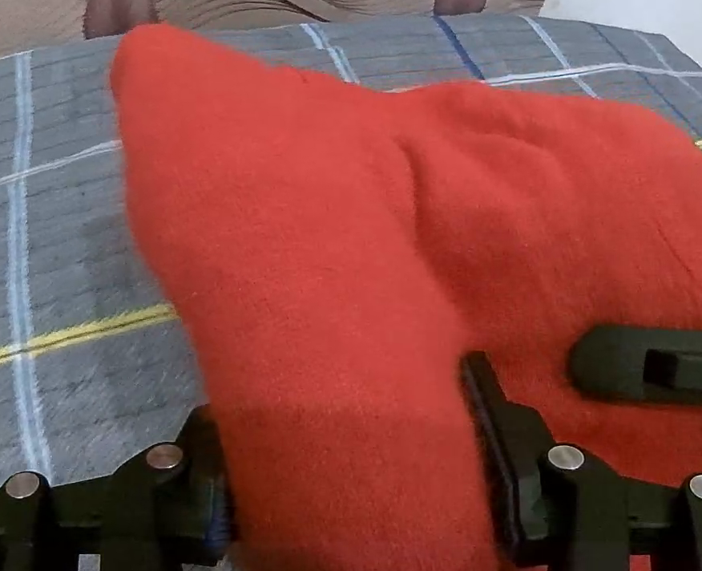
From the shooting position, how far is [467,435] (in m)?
0.09

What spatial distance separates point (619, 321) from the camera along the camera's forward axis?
116mm

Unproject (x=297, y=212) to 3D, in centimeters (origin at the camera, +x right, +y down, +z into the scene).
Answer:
(-1.1, -1.5, 9.7)

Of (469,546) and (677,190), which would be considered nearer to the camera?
(469,546)

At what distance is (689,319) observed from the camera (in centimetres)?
11.0

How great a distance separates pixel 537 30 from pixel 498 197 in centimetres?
35.1

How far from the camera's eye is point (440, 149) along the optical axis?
125 millimetres

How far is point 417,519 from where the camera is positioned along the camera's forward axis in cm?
7.5

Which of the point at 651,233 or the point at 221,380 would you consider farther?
the point at 651,233

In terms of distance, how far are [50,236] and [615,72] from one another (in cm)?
46.0

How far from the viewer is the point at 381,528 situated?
0.239 feet

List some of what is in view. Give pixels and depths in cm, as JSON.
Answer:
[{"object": "red knitted garment", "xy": [361, 267], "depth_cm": 9.7}]

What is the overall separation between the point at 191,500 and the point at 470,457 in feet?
0.16

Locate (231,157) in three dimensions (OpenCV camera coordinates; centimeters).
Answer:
(-2.5, -2.7, 10.0)

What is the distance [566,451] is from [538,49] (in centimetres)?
38.3

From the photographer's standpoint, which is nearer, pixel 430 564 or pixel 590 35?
pixel 430 564

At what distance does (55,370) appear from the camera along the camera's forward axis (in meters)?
0.16

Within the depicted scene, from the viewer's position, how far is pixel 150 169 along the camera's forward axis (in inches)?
4.03
